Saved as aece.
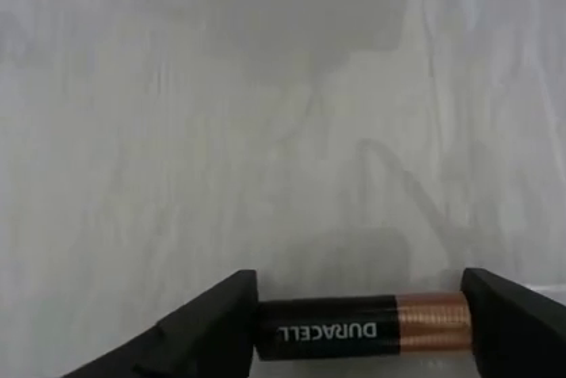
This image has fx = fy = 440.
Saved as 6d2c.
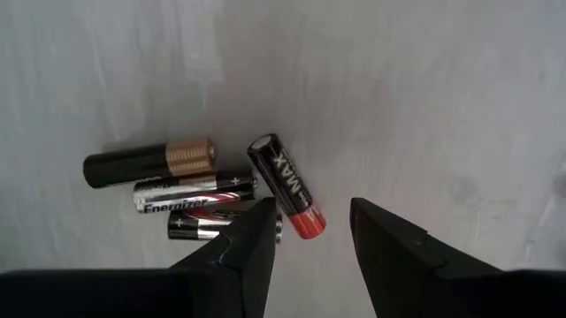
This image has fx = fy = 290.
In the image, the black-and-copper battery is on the left.
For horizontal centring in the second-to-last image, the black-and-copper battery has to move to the left.
